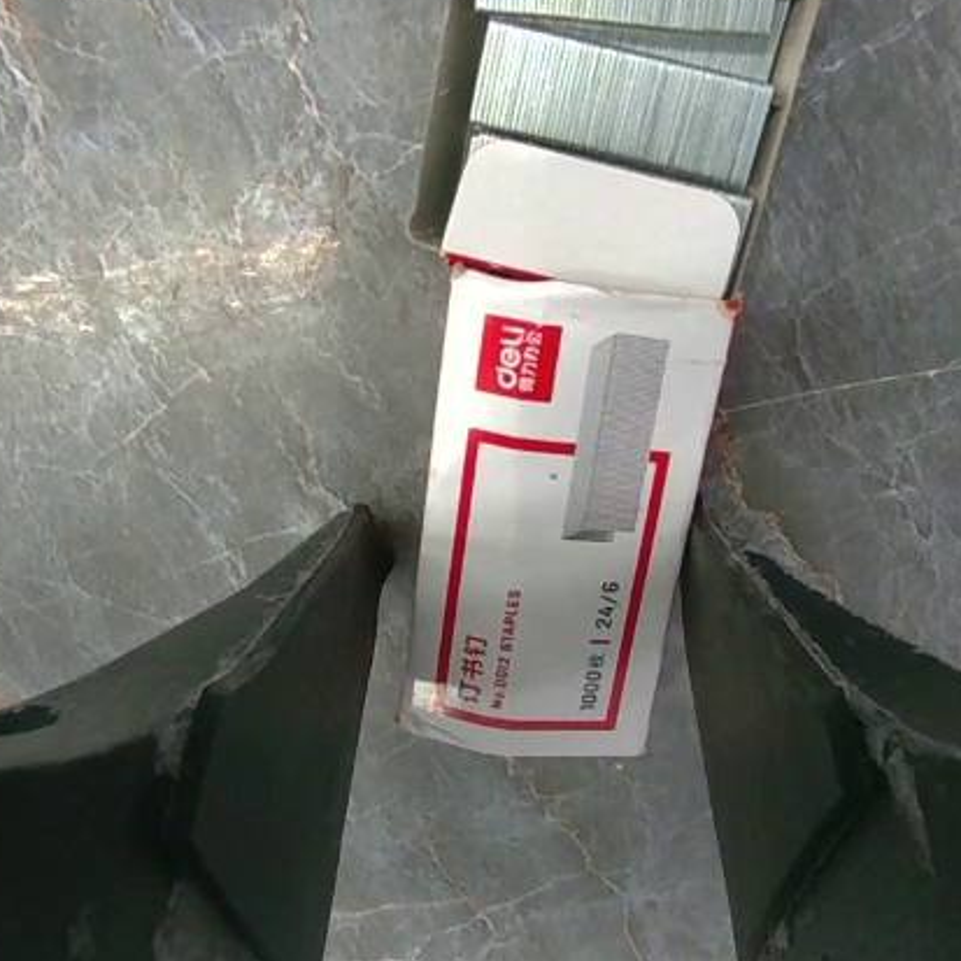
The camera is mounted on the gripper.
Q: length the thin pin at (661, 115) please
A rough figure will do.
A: 34 mm
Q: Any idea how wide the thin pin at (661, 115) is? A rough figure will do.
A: 12 mm
